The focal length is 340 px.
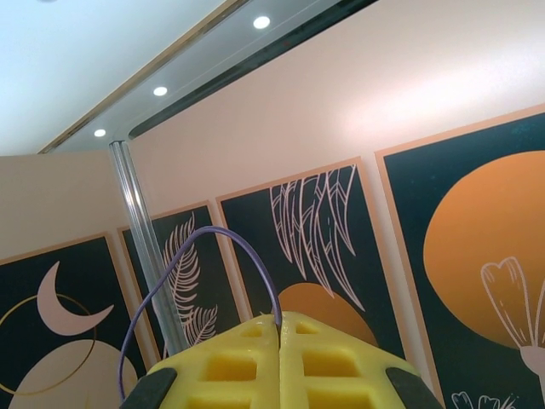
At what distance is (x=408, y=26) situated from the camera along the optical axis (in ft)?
1.44

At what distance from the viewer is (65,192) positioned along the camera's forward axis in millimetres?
750

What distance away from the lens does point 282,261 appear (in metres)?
0.64

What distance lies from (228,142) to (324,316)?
0.38m

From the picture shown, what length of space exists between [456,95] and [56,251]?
79.0 cm

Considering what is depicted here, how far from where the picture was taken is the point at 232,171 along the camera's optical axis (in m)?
0.67

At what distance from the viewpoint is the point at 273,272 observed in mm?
662

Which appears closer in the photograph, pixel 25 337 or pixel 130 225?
pixel 25 337

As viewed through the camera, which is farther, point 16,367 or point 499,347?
point 16,367

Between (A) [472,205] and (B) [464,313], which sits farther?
(B) [464,313]

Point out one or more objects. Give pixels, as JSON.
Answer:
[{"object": "greyish-purple cable", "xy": [213, 228]}]

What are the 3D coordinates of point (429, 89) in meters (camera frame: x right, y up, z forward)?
(0.208, 0.156, 0.441)

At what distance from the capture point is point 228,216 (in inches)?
27.62

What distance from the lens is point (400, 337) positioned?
53.7cm

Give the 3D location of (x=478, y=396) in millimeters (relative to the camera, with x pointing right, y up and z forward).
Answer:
(301, -276, 487)

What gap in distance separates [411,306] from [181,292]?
562mm

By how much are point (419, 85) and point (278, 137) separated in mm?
241

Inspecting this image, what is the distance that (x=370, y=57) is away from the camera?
476 millimetres
